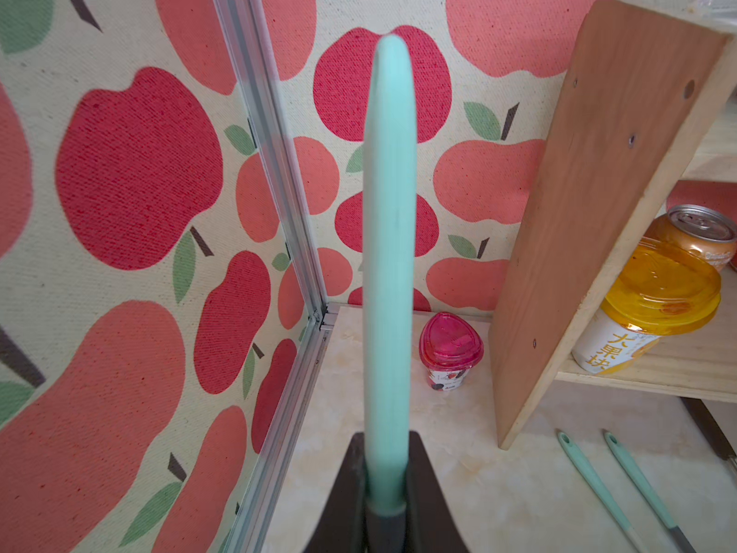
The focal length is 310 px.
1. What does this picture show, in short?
A gripper is holding a mint-green handled object upright over a marbled table, beside a wooden shelf and walls covered in a red and pink fruit print.
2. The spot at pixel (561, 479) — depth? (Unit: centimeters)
~42.5 cm
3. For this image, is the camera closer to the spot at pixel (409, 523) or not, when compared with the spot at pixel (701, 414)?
yes
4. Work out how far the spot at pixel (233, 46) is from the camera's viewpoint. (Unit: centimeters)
~37.8 cm
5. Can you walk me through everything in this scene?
A gripper holds up a long mint-green handle in front of a corner lined with fruit-patterned panels in reds and pinks. On the pale marbled surface there is a small cup with a bright pink lid, and more utensils lie at the lower right, including two with mint-green handles. A wooden shelf on the right holds a container with a yellow-orange lid and a metal can.
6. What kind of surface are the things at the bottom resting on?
A pale, marble-patterned tabletop
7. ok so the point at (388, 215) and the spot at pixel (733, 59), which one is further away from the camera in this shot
the spot at pixel (733, 59)
